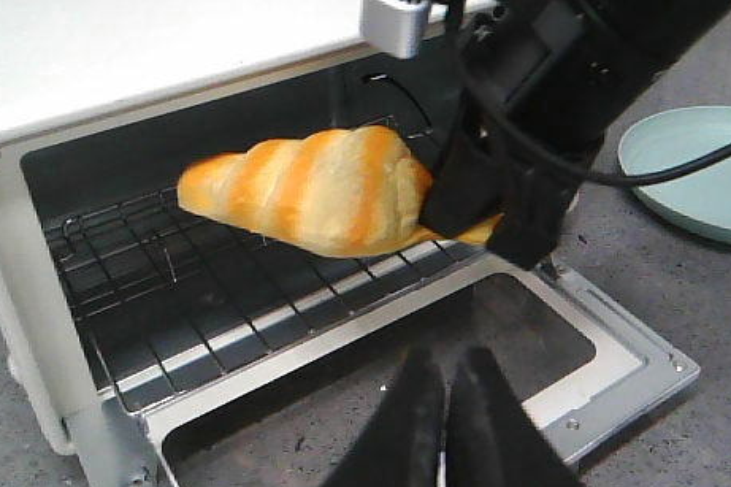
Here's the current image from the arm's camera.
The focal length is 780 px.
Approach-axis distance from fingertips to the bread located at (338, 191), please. 22.0 centimeters.
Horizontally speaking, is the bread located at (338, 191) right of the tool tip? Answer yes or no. No.
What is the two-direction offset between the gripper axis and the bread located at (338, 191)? Left: 4.4 centimeters and down: 5.0 centimeters.
